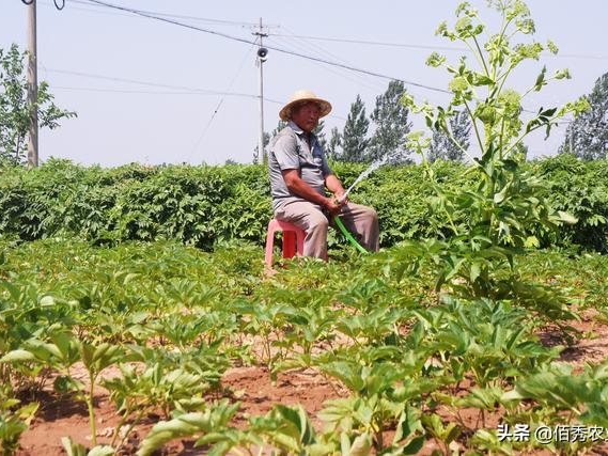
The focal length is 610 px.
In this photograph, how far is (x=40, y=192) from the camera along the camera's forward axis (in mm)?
9238

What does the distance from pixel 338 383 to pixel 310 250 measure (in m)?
2.76

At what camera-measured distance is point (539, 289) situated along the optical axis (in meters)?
2.96

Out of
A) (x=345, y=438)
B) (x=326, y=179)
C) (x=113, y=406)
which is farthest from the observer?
(x=326, y=179)

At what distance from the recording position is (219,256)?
18.1 ft

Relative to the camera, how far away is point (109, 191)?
28.7 ft

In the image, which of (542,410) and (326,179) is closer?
(542,410)

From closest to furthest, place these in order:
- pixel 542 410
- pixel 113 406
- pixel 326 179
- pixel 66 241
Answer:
pixel 542 410 < pixel 113 406 < pixel 326 179 < pixel 66 241

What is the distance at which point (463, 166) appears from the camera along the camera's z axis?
9.53 meters

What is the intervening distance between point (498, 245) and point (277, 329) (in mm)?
1252

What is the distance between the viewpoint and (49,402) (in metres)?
2.27

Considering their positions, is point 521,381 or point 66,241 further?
point 66,241

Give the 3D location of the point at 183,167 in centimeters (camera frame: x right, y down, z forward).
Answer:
(-178, -90, 889)

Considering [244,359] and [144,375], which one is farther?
[244,359]

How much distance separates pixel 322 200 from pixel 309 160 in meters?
0.50

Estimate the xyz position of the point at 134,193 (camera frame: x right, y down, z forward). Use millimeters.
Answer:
(-2413, -486, 8562)

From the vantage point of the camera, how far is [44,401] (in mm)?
2284

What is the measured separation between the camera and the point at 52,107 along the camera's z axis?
1539cm

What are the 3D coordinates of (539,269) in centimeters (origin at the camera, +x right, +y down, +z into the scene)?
(190, 34, 492)

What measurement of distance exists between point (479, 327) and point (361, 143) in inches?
2195

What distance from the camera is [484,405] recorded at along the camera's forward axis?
1.75m

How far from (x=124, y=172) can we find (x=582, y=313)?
7048mm

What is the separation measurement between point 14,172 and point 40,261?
5.92 m
